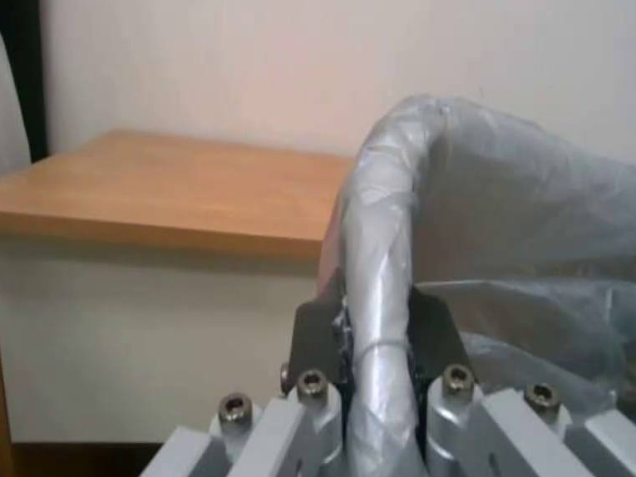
The scene depth at the spot at pixel (486,29) is 64.6 centimetres.
Seen from the camera, the spot at pixel (495,4) lies at a depth of 63.8 centimetres.
Of the spot at pixel (13,475) and the spot at pixel (224,34), the shallower in depth is the spot at pixel (13,475).
The scene depth at the spot at pixel (575,127) is 70.7 centimetres.
distance from the spot at pixel (486,29) to the spot at pixel (575,127) is roughly 22.5 centimetres
By my estimate, the spot at pixel (226,264) is 34.6 centimetres from the camera.
The distance between the lens and the spot at pixel (147,102) is 61.6 centimetres.
Measured point to point, the spot at pixel (13,475) and the spot at pixel (495,4) are 76.2 centimetres apart.
